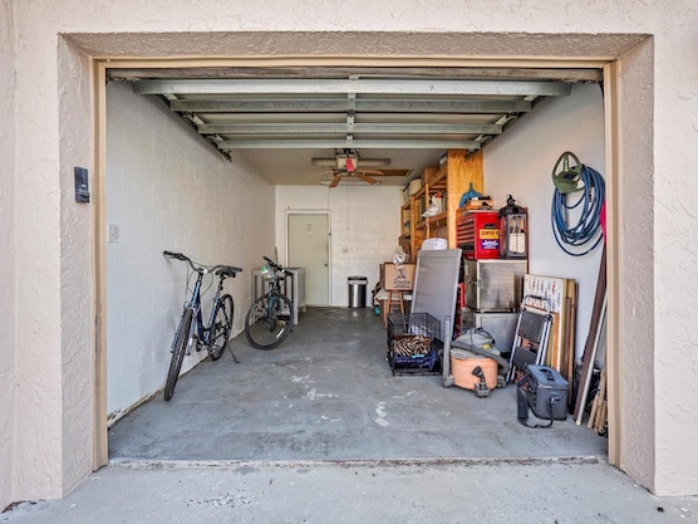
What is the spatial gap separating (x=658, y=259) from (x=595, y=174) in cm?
108

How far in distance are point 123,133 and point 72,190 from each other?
0.96 metres

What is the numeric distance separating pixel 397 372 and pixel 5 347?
7.82 feet

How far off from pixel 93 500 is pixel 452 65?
239cm

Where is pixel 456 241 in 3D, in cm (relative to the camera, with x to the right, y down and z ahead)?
(121, -23, 373)

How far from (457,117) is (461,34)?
5.55ft

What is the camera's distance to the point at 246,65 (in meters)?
1.49

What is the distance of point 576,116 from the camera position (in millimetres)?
2374

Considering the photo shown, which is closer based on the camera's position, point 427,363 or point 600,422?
point 600,422

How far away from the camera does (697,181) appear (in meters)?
1.34

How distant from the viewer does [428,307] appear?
11.2 ft

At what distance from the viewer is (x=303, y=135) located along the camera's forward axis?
339 centimetres

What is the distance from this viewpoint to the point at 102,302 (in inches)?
60.1

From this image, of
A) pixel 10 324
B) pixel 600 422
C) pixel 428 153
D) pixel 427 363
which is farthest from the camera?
pixel 428 153

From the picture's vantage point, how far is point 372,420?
2.00m

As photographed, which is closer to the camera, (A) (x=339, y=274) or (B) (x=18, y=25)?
(B) (x=18, y=25)

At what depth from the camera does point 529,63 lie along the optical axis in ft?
4.88

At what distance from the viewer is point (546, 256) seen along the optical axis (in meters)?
2.73

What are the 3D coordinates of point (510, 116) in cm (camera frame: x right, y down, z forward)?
(137, -124, 281)

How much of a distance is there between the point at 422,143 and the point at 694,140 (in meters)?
2.38

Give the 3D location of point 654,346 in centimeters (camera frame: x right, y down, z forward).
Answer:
(124, 34, 136)

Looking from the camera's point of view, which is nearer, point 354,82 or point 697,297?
point 697,297

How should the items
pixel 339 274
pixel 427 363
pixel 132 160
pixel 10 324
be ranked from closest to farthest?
pixel 10 324 → pixel 132 160 → pixel 427 363 → pixel 339 274
